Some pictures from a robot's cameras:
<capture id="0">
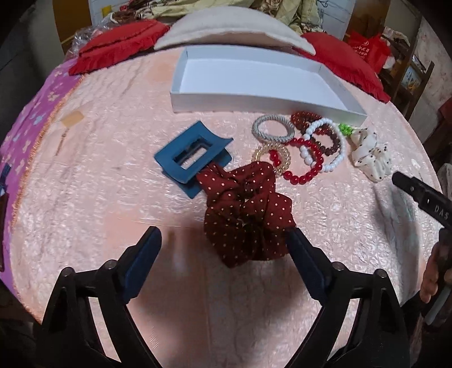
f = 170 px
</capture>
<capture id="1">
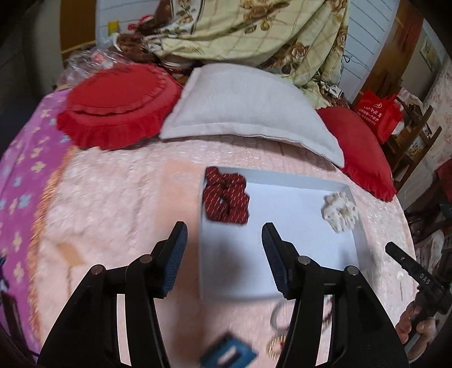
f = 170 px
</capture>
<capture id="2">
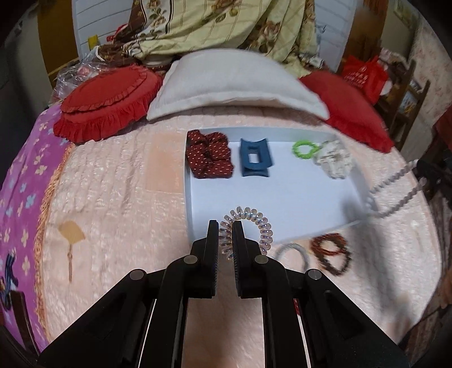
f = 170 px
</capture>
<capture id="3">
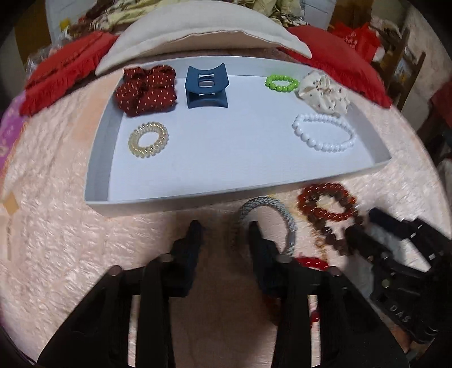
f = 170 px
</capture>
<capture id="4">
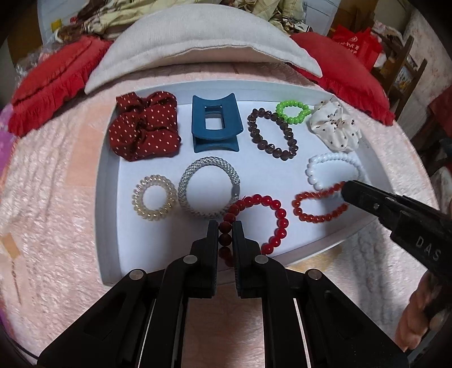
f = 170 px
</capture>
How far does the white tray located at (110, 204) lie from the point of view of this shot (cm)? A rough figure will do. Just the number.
13
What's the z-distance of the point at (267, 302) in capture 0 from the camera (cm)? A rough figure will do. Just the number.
12
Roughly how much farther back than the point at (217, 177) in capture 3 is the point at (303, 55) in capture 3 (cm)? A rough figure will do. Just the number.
10
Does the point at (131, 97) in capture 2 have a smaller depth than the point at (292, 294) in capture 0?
No
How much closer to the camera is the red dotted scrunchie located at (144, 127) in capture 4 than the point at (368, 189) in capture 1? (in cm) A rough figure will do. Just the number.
24
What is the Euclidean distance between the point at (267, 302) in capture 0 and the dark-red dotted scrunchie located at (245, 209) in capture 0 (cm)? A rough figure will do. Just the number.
9
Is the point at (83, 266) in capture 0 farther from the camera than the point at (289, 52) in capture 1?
No
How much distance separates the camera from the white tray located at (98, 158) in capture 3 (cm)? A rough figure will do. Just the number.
12
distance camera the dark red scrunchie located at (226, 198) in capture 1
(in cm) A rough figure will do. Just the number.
26
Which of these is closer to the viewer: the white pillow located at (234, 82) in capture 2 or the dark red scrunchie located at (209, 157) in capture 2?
dark red scrunchie
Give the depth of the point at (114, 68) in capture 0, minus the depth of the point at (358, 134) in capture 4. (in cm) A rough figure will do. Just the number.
11
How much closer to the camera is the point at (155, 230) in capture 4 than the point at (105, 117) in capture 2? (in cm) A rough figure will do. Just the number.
15
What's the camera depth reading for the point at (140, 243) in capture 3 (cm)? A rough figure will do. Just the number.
12
